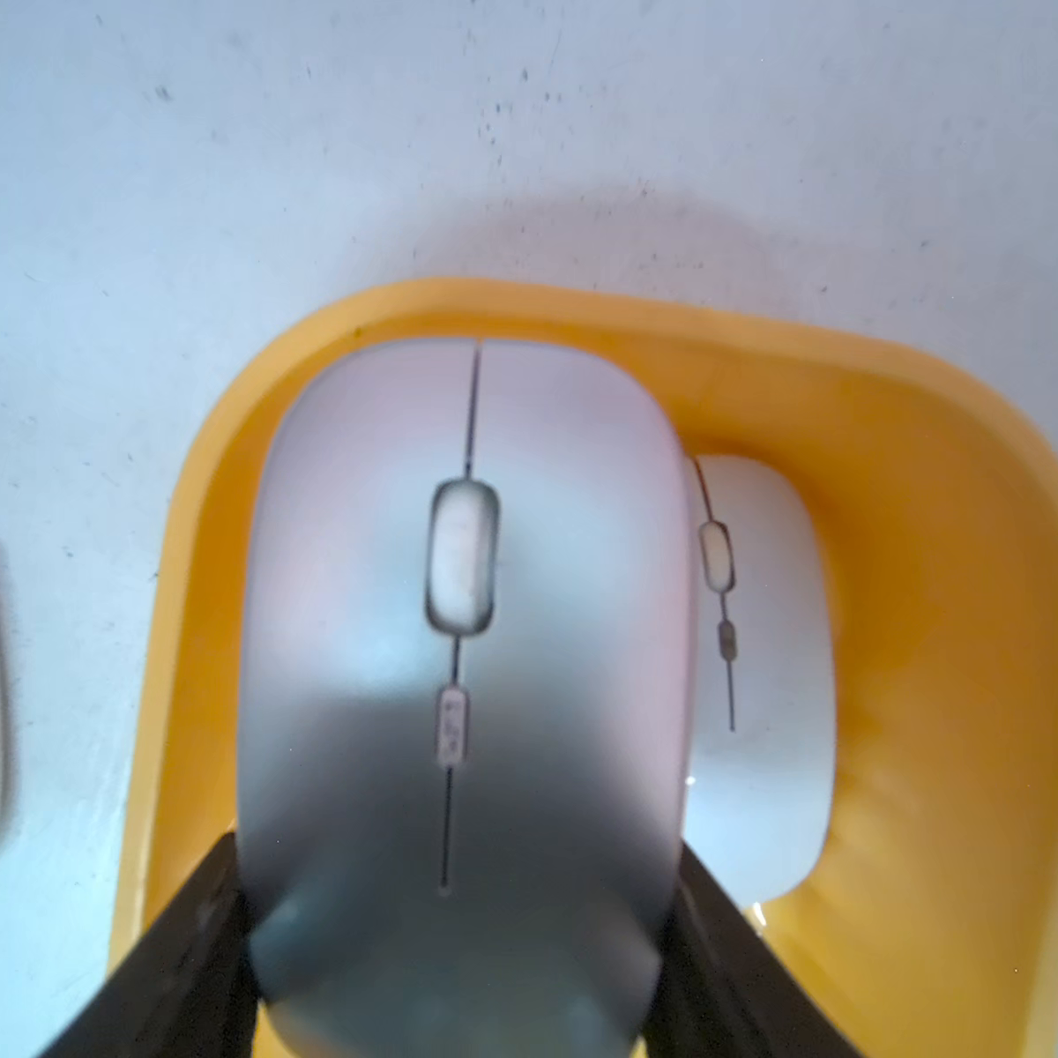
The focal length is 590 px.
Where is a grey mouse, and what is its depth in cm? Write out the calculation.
Position in the image: (461, 765)
Edge pixels: (240, 690), (688, 710)
Size in the image = √((688 - 240)² + (710 - 690)²) = 448 px
Real size ≈ 5.9 cm
Depth = focal length · real size / size in the image = 590 · 5.9 / 448 = 7.8 cm
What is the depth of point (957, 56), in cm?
17.2
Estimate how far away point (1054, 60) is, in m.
0.171
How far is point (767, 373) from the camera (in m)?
0.114
